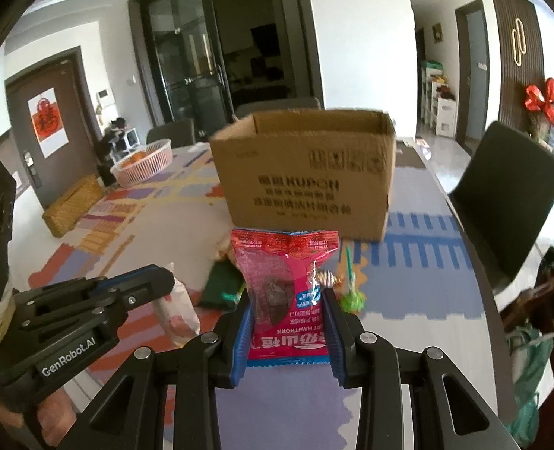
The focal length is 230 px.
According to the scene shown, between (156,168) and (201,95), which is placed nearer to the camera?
(156,168)

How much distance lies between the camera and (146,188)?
2.020 ft

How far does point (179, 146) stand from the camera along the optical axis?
95.3 cm

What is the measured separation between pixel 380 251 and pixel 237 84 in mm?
3941

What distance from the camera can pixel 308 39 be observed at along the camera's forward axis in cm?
104.4

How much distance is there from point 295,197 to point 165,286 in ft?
0.65

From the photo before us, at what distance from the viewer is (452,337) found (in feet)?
0.55

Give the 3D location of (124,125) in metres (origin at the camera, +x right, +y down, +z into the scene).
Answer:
(-1.565, -1.018, 1.804)

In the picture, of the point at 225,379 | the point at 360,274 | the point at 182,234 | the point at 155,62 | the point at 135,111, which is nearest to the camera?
the point at 225,379

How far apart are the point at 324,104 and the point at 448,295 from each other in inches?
54.83

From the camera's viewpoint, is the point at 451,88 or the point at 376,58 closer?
the point at 376,58

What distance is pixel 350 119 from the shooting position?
0.33m

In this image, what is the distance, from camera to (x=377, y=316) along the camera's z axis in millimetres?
214

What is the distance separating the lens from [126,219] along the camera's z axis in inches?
19.16

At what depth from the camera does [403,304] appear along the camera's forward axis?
21.6 centimetres

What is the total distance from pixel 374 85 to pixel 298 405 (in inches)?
59.02

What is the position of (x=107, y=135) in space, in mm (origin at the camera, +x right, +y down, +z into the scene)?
(-1763, -933, 1768)

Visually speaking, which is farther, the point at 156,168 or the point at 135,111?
the point at 135,111

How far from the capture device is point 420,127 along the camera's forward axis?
298.1 centimetres

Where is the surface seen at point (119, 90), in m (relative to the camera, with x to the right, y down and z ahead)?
(-1.632, -1.385, 1.641)

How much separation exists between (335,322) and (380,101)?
4.860ft

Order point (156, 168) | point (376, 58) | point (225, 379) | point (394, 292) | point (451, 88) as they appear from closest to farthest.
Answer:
point (225, 379)
point (394, 292)
point (156, 168)
point (376, 58)
point (451, 88)

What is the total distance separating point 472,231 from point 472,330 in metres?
0.57
